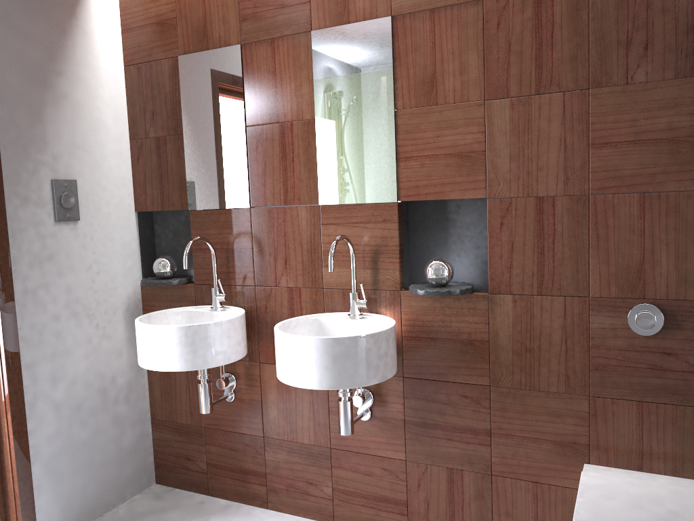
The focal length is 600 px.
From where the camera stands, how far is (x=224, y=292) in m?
2.52

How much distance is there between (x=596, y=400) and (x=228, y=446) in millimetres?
1517

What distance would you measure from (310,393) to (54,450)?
1.01m

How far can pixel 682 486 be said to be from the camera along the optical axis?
1.71 meters

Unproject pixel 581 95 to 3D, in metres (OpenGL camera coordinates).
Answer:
(0.71, 0.50, -1.83)

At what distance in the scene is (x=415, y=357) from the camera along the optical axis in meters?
2.16

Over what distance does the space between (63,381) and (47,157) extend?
872mm

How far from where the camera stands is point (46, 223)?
230cm

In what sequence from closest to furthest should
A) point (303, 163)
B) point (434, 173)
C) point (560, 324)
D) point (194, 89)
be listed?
point (560, 324) → point (434, 173) → point (303, 163) → point (194, 89)

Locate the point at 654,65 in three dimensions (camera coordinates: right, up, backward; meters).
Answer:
(0.88, 0.56, -1.73)

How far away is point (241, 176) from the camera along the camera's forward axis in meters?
2.41

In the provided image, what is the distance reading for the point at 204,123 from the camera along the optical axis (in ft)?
8.08

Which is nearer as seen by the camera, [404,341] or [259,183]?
[404,341]

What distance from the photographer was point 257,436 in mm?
2520

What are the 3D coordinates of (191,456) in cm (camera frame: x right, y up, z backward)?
(-70, -88, -270)

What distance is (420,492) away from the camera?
2.21 metres

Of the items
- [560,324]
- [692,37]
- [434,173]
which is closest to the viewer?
[692,37]

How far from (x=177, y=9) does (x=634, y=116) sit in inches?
70.6

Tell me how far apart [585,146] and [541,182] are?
6.5 inches

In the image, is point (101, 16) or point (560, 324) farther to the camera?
point (101, 16)

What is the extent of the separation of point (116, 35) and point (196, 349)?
143cm

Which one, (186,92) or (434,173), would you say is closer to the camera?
(434,173)

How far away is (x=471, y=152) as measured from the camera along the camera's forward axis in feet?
6.54
